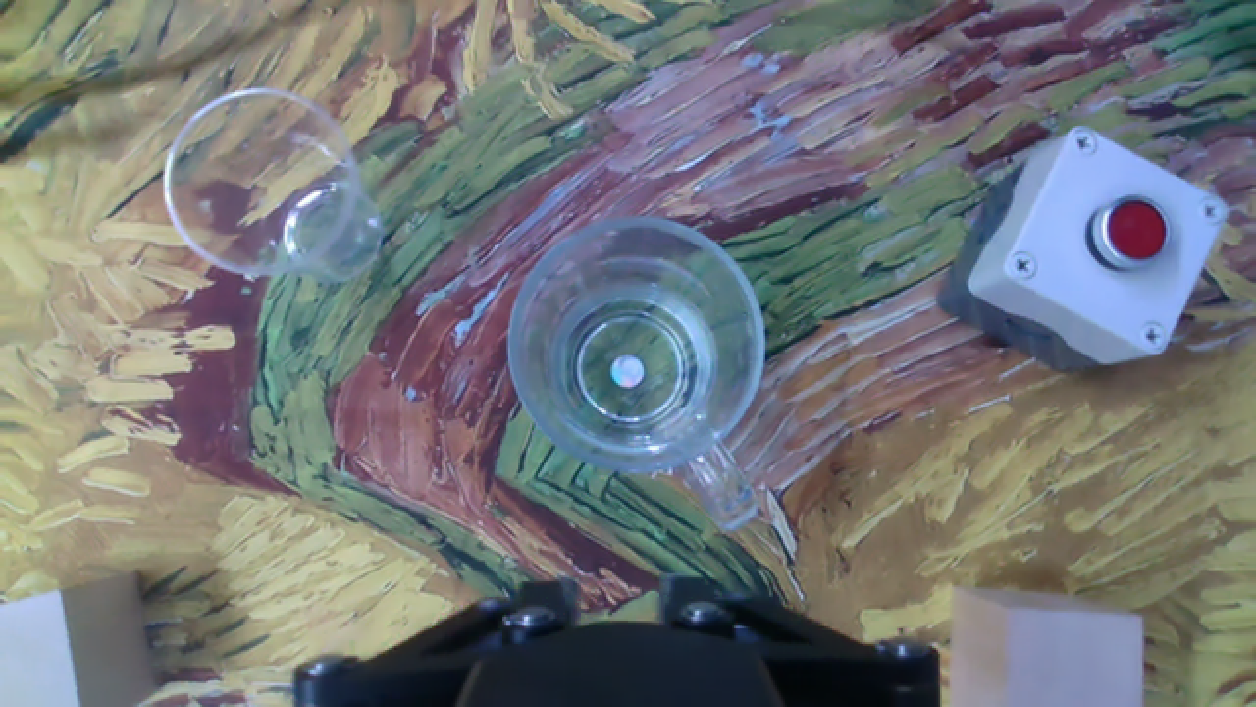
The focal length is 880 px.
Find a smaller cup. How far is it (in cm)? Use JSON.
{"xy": [271, 209], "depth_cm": 44.4}
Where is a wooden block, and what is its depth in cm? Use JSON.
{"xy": [1045, 647], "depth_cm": 37.0}
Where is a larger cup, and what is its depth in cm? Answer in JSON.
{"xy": [634, 317], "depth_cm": 43.0}
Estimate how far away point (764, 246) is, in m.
0.449
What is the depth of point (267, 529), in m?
0.427
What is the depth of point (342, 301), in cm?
44.0
